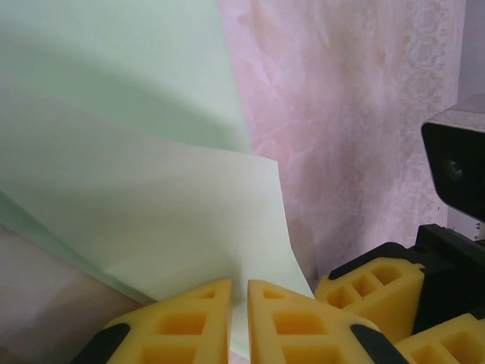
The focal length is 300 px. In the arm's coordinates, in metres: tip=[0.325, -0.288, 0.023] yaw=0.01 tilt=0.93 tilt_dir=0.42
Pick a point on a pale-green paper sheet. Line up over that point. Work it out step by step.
Pale-green paper sheet: at (159, 216)
Where the gripper would land: (232, 290)
Offset right in the image ≈ -0.025 m
Offset up in the image ≈ 0.028 m
Image right, in the arm's axes = (cos(yaw), sin(yaw)) = (cos(0.01), sin(0.01)) = (1.000, 0.010)
Image up, in the arm's axes = (-sin(yaw), cos(yaw)) = (-0.010, 1.000)
Move = offset right · image right + offset up · image up = -0.025 · (1.000, 0.010) + 0.028 · (-0.010, 1.000) = (-0.025, 0.028) m
Goal = tip + move = (0.325, -0.288) + (-0.025, 0.028) = (0.300, -0.260) m
Length of the move = √((-0.025)² + 0.028²) = 0.038 m
Already lined up (within 0.02 m)? 0.038 ≥ 0.02, so no
